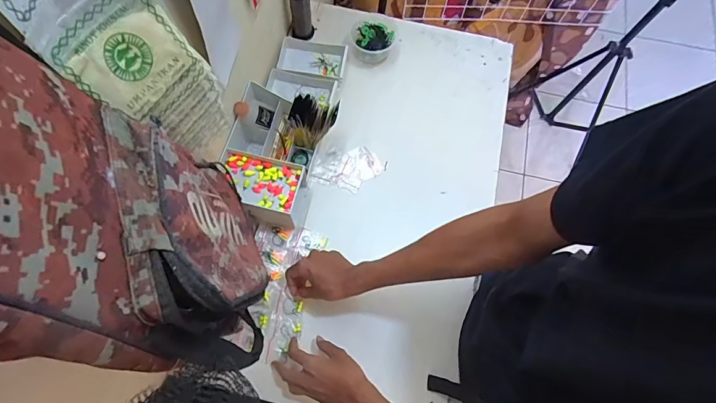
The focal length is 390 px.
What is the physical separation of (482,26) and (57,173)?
1295 millimetres

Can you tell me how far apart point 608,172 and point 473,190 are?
74.9 cm

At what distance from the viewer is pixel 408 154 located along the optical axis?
1.05 m

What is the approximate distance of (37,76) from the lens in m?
0.19

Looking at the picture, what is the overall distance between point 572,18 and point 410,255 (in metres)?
1.06

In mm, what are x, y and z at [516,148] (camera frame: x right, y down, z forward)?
(624, -210, 1571)

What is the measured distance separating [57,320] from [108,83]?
0.22 meters

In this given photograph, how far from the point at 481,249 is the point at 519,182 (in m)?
1.19

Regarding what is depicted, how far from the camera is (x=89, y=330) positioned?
7.23 inches

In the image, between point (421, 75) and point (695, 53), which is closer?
point (421, 75)

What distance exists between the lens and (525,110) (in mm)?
1599

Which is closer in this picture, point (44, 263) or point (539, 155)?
point (44, 263)

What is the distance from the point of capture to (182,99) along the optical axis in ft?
1.22

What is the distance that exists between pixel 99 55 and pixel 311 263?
15.58 inches

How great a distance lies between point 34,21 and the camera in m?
0.25

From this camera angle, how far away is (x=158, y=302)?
0.23m

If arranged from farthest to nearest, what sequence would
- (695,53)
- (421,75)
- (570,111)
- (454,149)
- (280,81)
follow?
(695,53) > (570,111) > (454,149) > (421,75) > (280,81)

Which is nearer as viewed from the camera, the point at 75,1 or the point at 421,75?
the point at 75,1

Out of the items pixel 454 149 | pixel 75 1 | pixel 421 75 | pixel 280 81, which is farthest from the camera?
pixel 454 149

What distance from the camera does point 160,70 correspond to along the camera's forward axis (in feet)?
1.10

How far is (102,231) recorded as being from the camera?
197 mm

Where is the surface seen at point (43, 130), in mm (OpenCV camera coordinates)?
(-143, -32, 172)

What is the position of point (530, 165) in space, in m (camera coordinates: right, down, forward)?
(0.670, -0.143, 1.558)
